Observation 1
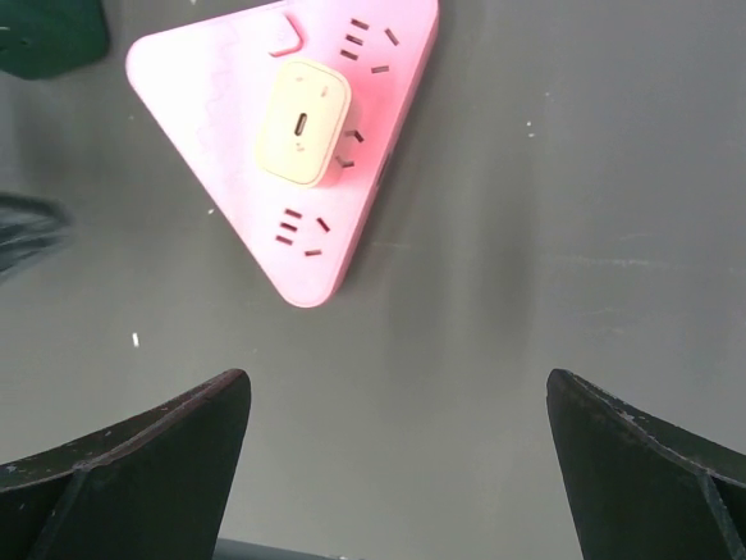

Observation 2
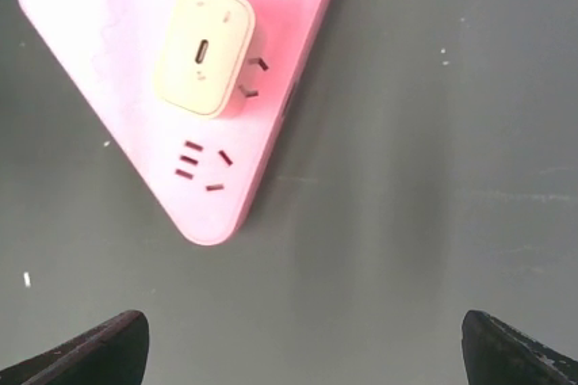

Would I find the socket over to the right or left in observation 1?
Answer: Left.
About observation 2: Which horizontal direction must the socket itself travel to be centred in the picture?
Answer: Right.
